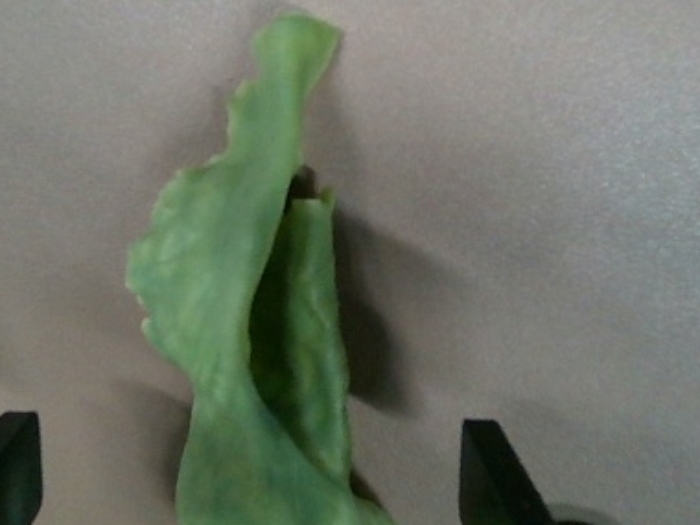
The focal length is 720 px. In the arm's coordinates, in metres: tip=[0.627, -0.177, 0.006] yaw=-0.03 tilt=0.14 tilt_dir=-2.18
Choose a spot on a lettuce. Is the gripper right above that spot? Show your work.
Lettuce: pixel (264, 417)
Going straight down, the gripper lands at: (252, 452)
Gap right in the image ≈ 0.007 m
Gap up in the image ≈ 0.024 m
Image right, in the arm's axes = (cos(yaw), sin(yaw)) = (cos(-0.03), sin(-0.03)) = (1.000, -0.030)
Image up, in the arm's axes = (-sin(yaw), cos(yaw)) = (0.030, 1.000)
Move = gap right · image right + gap up · image up = 0.007 · (1.000, -0.030) + 0.024 · (0.030, 1.000) = (0.008, 0.024) m
New position = tip + move = (0.627, -0.177) + (0.008, 0.024) = (0.635, -0.153) m
Distance to move = √(0.008² + 0.024²) = 0.025 m
Lined up (within 0.02 m)? 0.025 ≥ 0.02, so no
